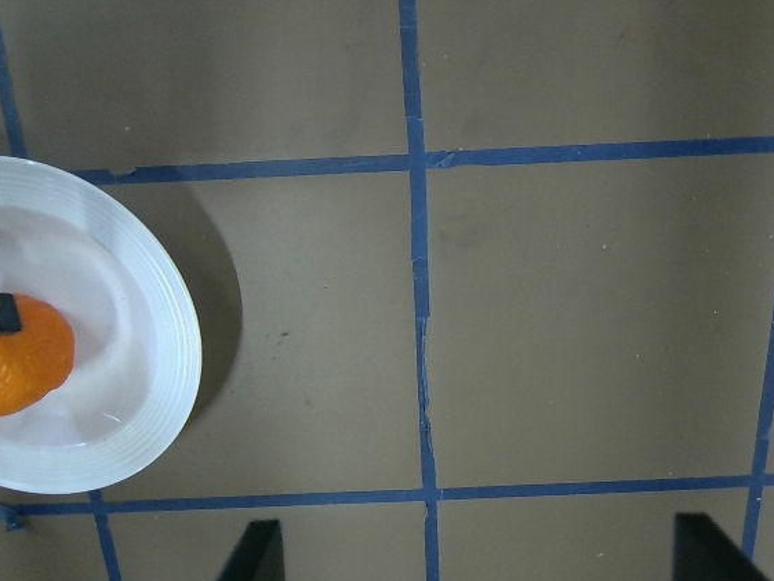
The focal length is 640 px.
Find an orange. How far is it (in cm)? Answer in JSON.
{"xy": [29, 362], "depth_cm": 37.1}
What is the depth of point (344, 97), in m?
0.383
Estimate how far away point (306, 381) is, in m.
0.439
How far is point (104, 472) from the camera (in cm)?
42.7
